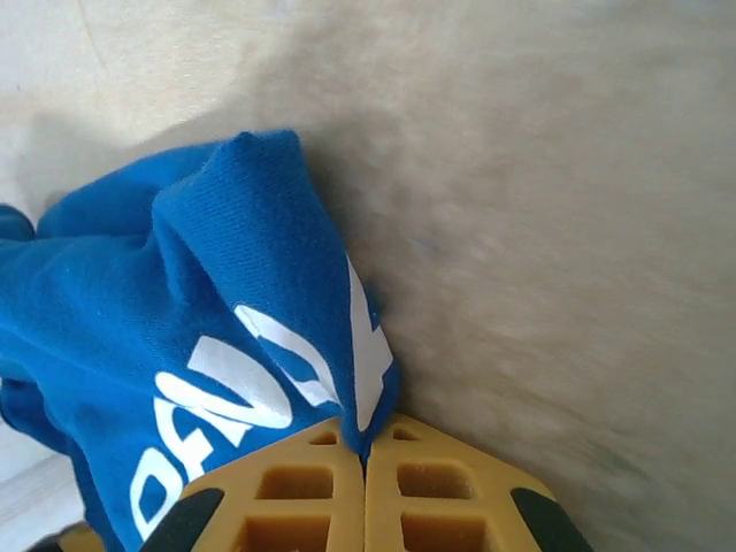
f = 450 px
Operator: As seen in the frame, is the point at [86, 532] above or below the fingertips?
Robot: The point at [86, 532] appears below the fingertips in the frame.
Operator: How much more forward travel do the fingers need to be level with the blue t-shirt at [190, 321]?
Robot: Something like 1.4 cm.
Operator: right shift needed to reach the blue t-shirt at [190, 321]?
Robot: no
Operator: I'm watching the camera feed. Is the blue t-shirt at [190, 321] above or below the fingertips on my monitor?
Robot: The blue t-shirt at [190, 321] appears above the fingertips in the picture.
